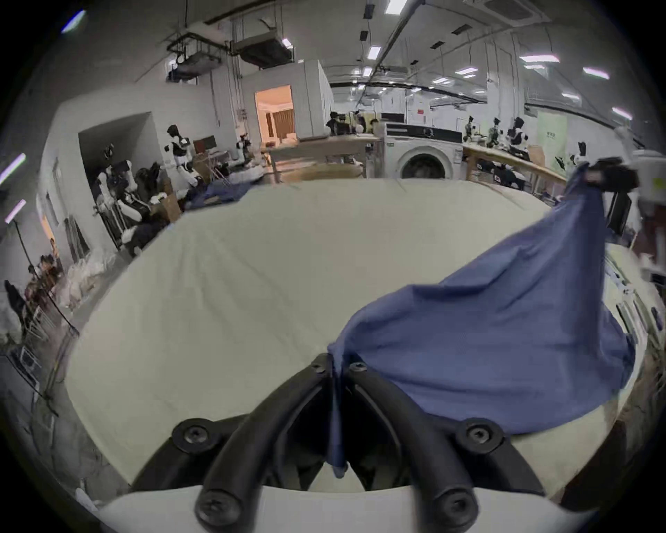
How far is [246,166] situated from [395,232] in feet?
12.11

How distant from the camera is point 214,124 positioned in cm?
395.5

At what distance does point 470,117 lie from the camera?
12.752 ft

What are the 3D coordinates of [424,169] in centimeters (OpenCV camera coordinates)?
(65.0, -70.2, 121.7)

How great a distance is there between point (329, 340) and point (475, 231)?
468 mm

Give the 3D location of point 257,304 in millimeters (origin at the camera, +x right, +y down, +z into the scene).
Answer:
(-123, 61, 302)

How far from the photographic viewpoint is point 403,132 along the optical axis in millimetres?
1041

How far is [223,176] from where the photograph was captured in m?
3.50

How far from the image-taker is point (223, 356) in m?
0.23

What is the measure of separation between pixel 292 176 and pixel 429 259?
1597 millimetres

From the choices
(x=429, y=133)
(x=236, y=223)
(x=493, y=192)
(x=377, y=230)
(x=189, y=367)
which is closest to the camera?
(x=189, y=367)

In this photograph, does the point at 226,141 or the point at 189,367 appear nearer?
the point at 189,367

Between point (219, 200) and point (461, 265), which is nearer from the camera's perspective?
point (461, 265)

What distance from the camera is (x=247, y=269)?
0.38m

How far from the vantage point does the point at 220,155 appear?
3.33 metres

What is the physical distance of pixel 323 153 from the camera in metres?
1.29

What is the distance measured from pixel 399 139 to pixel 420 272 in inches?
45.41

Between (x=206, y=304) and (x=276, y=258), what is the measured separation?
167mm

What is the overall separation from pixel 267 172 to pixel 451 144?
3564 mm

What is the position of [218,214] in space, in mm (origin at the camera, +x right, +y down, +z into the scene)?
(-432, -198, 646)

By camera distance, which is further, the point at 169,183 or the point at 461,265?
the point at 169,183

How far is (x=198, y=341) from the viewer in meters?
0.25

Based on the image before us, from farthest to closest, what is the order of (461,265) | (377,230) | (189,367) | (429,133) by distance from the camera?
(429,133)
(377,230)
(461,265)
(189,367)
